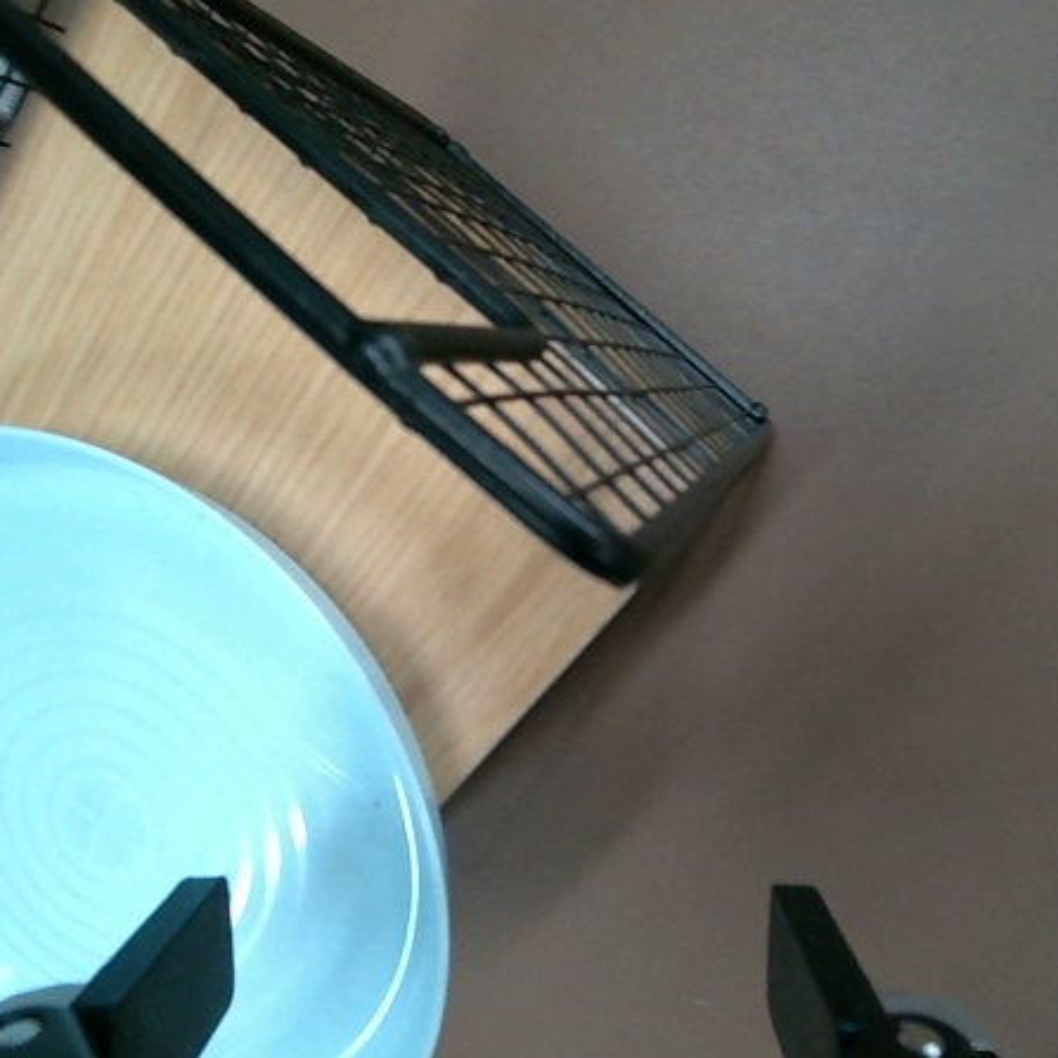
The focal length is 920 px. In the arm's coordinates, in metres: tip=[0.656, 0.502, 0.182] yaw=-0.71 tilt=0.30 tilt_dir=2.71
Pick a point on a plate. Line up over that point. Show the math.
Plate: pixel (86, 697)
Going straight down, the gripper lands at: (676, 637)
Gap right in the picture ≈ -0.104 m
Gap up in the picture ≈ 0.025 m (measured parallel to the ground, though from here the point appears below the landing spot)
Picture right, in the arm's axes = (cos(yaw), sin(yaw)) = (cos(-0.71), sin(-0.71)) = (0.758, -0.652)
Picture up, in the arm's axes = (-sin(yaw), cos(yaw)) = (0.652, 0.758)
Move = gap right × picture right + gap up × picture up = -0.104 × (0.758, -0.652) + 0.025 × (0.652, 0.758) = (-0.063, 0.087) m
Target = tip + move = (0.656, 0.502) + (-0.063, 0.087) = (0.593, 0.589) m
Distance to move = √((-0.063)² + 0.087²) = 0.107 m
Already lined up (within 0.02 m)? 0.107 ≥ 0.02, so no
